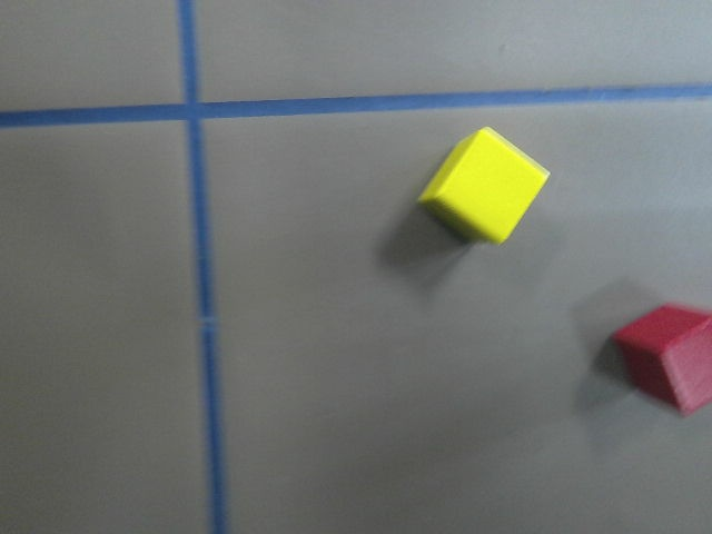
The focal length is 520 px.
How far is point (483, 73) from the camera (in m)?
0.35
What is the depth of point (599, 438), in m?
0.37
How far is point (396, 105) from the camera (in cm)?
34.1
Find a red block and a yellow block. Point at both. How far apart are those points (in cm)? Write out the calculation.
Red block: at (665, 345), depth ≈ 32.6 cm
Yellow block: at (483, 189), depth ≈ 30.1 cm
Gap in the image plane ≈ 15.4 cm
Depth gap = 32.6 - 30.1 = 2.5 cm
Distance = sqrt(gap in the image plane^2 + depth gap^2) = sqrt(15.4^2 + 2.5^2) = 15.6 cm
